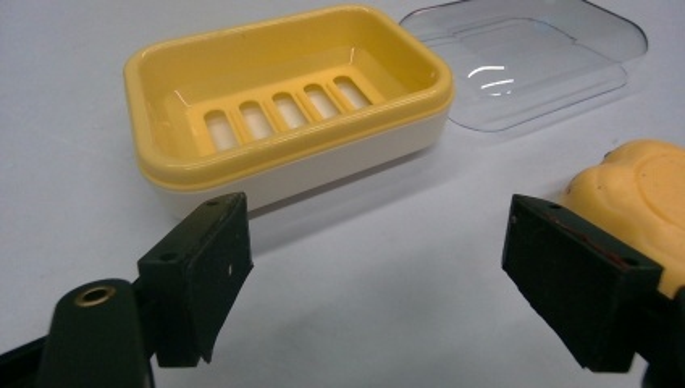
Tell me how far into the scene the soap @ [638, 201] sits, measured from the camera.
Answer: Around 10.8 centimeters.
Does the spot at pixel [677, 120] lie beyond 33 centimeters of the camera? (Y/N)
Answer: N.
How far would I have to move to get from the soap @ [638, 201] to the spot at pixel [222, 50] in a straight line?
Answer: Around 17.8 centimeters.
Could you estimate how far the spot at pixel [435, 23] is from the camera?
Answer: Around 25.1 centimeters.
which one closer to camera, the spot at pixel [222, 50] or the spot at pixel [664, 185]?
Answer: The spot at pixel [664, 185].
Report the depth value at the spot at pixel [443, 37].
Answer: Around 23.8 centimeters.
